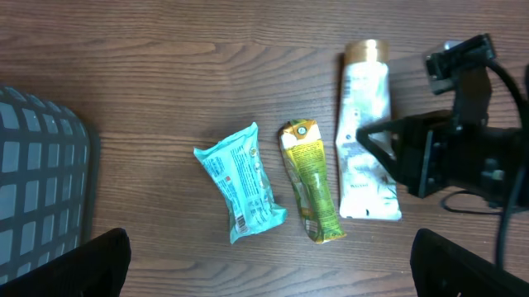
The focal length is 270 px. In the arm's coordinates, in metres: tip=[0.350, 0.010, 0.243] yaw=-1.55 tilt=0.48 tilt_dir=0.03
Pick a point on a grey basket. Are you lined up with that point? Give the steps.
Grey basket: at (48, 157)
Spot straight below the gripper: (266, 182)
Error right in the picture ~ -0.198 m
Error up in the picture ~ 0.028 m
Picture right, in the arm's axes = (cos(yaw), sin(yaw)) = (cos(-1.55), sin(-1.55)) = (0.021, -1.000)
Picture up, in the arm's axes = (-sin(yaw), cos(yaw)) = (1.000, 0.021)
Move = error right * picture right + error up * picture up = -0.198 * (0.021, -1.000) + 0.028 * (1.000, 0.021) = (0.024, 0.199) m
Goal = tip + move = (0.350, 0.010) + (0.024, 0.199) = (0.374, 0.209) m
Length of the move = sqrt(0.024**2 + 0.199**2) = 0.200 m
Lined up (within 0.02 m)? 0.200 >= 0.02, so no
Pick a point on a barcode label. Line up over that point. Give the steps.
Barcode label: at (241, 227)
Spot straight below the gripper: (266, 182)
Error right in the picture ~ -0.028 m
Error up in the picture ~ -0.053 m
Picture right, in the arm's axes = (cos(yaw), sin(yaw)) = (cos(-1.55), sin(-1.55)) = (0.021, -1.000)
Picture up, in the arm's axes = (-sin(yaw), cos(yaw)) = (1.000, 0.021)
Move = error right * picture right + error up * picture up = -0.028 * (0.021, -1.000) + (-0.053) * (1.000, 0.021) = (-0.054, 0.027) m
Goal = tip + move = (0.350, 0.010) + (-0.054, 0.027) = (0.296, 0.037) m
Length of the move = sqrt((-0.054)**2 + 0.027**2) = 0.060 m
Lined up before the move (within 0.02 m)? 0.060 >= 0.02, so no
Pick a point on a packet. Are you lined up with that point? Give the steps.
Packet: at (230, 161)
Spot straight below the gripper: (266, 182)
Error right in the picture ~ -0.042 m
Error up in the picture ~ 0.025 m
Picture right, in the arm's axes = (cos(yaw), sin(yaw)) = (cos(-1.55), sin(-1.55)) = (0.021, -1.000)
Picture up, in the arm's axes = (-sin(yaw), cos(yaw)) = (1.000, 0.021)
Move = error right * picture right + error up * picture up = -0.042 * (0.021, -1.000) + 0.025 * (1.000, 0.021) = (0.024, 0.043) m
Goal = tip + move = (0.350, 0.010) + (0.024, 0.043) = (0.374, 0.053) m
Length of the move = sqrt(0.024**2 + 0.043**2) = 0.049 m
Lined up (within 0.02 m)? 0.049 >= 0.02, so no
